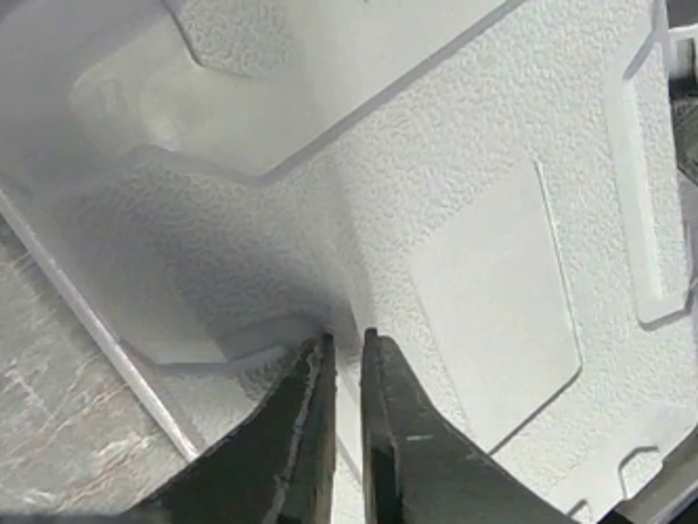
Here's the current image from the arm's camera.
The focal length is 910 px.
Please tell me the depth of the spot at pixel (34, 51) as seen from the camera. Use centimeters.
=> ~10.7cm
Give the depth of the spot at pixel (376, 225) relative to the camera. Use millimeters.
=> ~145mm
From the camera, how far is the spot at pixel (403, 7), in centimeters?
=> ~13.0cm
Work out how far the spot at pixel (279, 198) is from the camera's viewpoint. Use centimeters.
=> ~13.2cm
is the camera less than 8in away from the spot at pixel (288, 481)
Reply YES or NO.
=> YES
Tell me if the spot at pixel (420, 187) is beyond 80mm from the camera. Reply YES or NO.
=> YES
